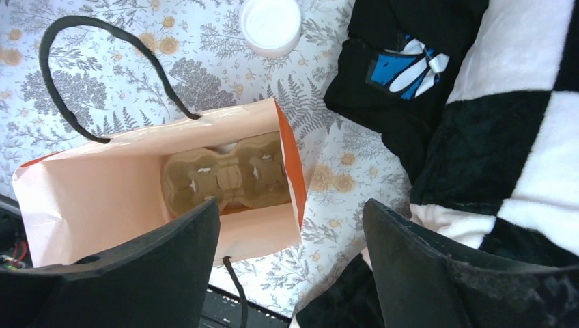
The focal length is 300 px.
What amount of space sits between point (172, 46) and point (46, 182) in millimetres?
327

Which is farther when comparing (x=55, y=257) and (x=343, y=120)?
(x=343, y=120)

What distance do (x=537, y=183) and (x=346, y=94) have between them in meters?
0.249

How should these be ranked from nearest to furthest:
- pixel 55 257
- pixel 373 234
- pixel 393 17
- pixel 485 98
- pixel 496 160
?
pixel 373 234, pixel 55 257, pixel 496 160, pixel 485 98, pixel 393 17

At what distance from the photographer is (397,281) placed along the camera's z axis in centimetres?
9.9

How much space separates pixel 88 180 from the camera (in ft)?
0.942

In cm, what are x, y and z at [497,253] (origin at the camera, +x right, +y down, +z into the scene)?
(20.6, 8.6, 29.4)

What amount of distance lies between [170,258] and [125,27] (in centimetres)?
54.4

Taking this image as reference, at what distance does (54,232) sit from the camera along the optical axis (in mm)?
249

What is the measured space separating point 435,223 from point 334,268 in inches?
7.78

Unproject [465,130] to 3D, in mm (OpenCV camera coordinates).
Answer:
(209, -45, 352)

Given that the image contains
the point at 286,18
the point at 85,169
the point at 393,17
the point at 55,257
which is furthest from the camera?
the point at 286,18

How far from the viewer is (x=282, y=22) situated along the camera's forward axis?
0.440 m

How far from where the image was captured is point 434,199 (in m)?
0.348

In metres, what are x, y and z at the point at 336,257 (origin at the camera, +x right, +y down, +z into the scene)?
(0.073, 0.148, 0.483)

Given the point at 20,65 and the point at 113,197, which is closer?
the point at 113,197

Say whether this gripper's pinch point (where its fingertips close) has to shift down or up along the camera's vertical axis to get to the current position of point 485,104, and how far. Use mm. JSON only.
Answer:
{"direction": "up", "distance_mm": 91}

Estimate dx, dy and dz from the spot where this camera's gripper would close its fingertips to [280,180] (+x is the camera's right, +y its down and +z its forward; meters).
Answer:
(-0.017, 0.003, 0.326)

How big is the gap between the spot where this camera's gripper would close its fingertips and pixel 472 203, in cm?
24.9

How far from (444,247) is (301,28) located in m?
0.433

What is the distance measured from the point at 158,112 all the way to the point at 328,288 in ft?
1.335

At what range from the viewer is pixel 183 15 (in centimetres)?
48.9

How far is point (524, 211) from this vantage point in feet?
0.926

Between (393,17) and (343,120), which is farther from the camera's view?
(343,120)

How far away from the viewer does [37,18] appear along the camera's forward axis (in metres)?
0.505

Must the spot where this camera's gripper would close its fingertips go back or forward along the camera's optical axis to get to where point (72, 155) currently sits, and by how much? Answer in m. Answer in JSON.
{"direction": "forward", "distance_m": 0.101}

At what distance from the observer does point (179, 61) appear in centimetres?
49.1
